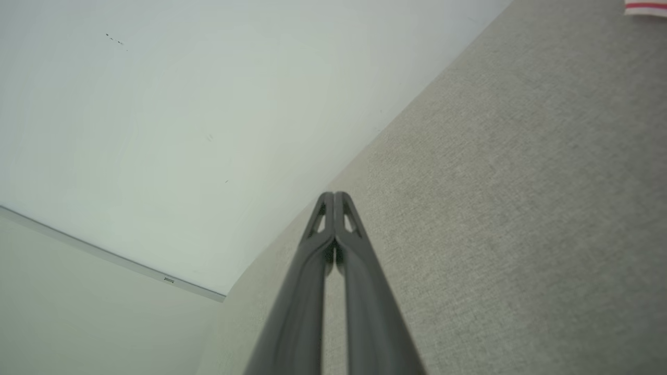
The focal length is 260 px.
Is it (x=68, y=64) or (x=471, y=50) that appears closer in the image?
(x=471, y=50)

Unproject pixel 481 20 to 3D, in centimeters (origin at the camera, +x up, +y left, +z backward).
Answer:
(30.5, -27.8, -45.9)

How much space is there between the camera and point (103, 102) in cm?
58.5

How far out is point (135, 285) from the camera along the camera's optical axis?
94.5cm

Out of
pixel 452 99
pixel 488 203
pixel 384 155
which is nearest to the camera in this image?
pixel 488 203

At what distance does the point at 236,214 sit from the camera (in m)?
0.773

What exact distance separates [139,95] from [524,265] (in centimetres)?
74.2

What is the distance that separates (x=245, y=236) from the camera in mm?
833

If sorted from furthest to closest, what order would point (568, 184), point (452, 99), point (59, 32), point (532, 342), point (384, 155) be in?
point (59, 32) > point (384, 155) > point (452, 99) > point (568, 184) > point (532, 342)

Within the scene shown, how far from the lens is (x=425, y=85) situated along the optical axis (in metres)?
0.530

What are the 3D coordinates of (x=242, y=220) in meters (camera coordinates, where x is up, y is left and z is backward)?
(-0.112, 0.279, -0.789)

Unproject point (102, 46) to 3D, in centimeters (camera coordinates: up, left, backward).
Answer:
(29.2, 48.4, -51.3)

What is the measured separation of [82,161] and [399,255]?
0.899 m

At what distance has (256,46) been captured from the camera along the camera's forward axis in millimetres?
502

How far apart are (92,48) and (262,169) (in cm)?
44.0

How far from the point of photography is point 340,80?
53.4 cm

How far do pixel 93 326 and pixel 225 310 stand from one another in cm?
55.7

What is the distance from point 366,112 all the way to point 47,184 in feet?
3.225

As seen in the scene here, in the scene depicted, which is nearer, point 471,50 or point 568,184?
point 568,184

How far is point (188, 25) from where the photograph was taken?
0.486 metres

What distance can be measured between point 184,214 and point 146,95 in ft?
1.208

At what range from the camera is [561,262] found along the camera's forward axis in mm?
130

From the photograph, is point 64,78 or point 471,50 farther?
point 64,78
